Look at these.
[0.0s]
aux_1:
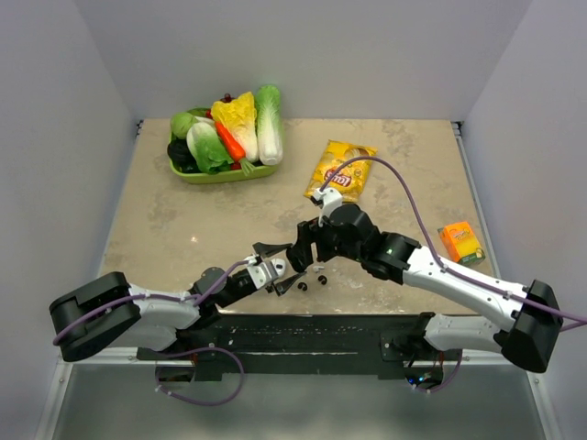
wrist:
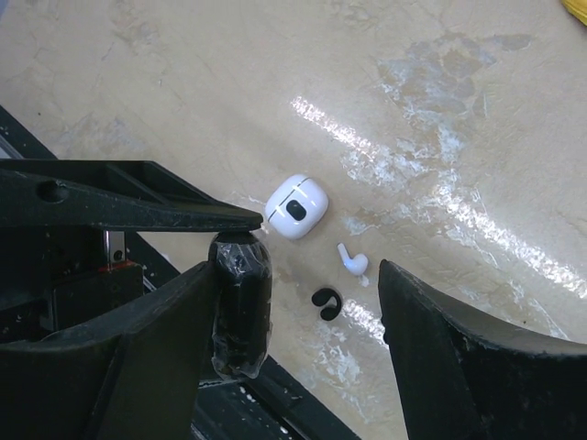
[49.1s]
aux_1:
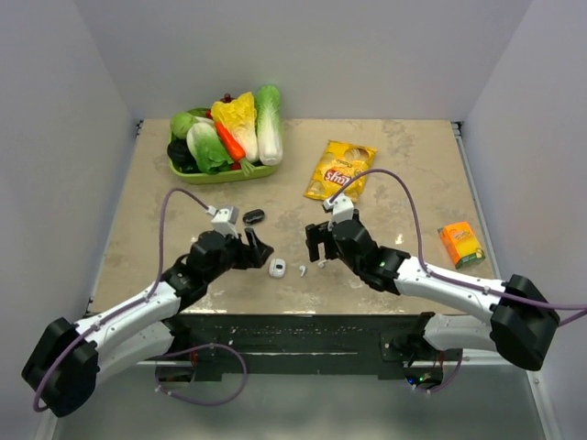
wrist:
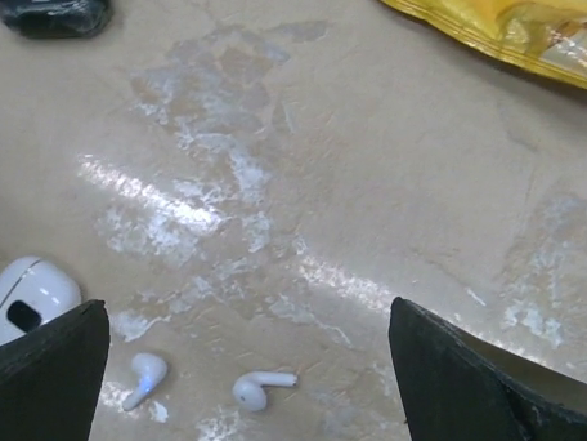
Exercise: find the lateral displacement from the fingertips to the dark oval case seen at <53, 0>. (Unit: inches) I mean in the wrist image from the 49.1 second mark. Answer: left: 4.3
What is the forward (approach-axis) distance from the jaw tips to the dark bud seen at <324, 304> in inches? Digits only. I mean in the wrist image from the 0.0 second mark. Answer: 2.5
